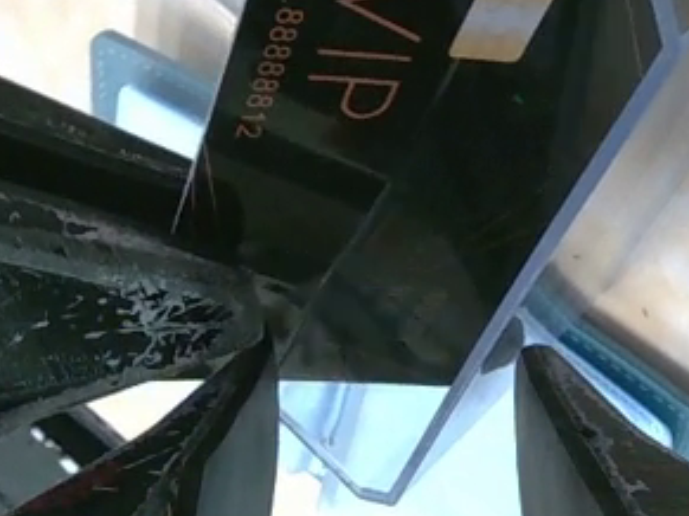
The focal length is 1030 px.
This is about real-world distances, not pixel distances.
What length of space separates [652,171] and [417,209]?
56 millimetres

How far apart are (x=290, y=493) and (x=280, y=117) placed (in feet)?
0.63

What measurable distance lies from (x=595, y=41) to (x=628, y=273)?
78 millimetres

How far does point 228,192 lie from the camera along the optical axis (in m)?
0.13

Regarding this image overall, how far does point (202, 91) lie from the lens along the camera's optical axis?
21.8cm

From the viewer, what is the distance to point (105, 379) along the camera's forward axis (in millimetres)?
126

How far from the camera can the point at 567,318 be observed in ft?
0.64

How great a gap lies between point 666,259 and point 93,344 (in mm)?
101

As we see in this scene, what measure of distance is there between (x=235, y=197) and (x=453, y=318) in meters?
0.04

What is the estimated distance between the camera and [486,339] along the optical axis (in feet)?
0.48

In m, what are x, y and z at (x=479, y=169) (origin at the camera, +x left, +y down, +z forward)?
(-0.017, -0.011, 0.127)

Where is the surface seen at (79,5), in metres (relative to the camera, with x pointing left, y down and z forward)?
(0.065, -0.063, 0.257)

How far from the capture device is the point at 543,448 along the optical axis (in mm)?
114

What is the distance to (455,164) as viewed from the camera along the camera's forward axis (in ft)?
0.42

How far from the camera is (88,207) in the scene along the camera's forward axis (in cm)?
12.8

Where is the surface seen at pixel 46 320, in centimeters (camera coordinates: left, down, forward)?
(3.2, 0.7, 11.5)

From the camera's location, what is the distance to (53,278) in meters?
0.11
